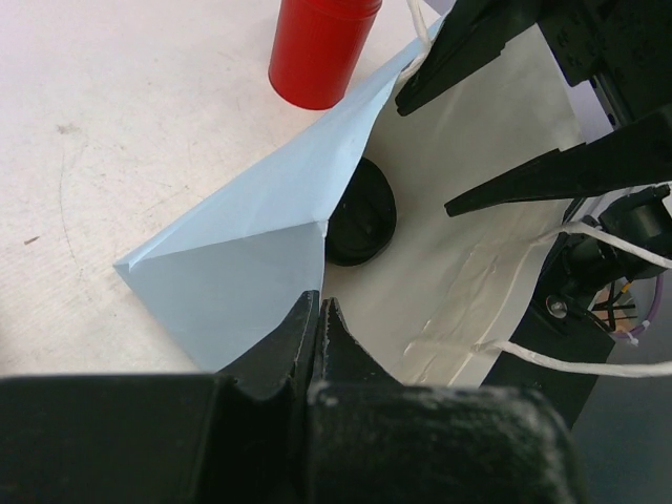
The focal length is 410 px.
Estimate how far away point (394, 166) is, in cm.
33.5
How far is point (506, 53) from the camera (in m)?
0.241
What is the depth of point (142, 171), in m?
0.427
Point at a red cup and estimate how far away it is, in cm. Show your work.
Pixel: (320, 34)
Edge pixels: (274, 40), (358, 57)
Size in the image = √((358 − 274)² + (57 − 40)²) = 86 px
Actual size ≈ 10.1 cm
Depth = focal length × actual size ÷ size in the image = 410 × 10.1 ÷ 86 = 48.2 cm
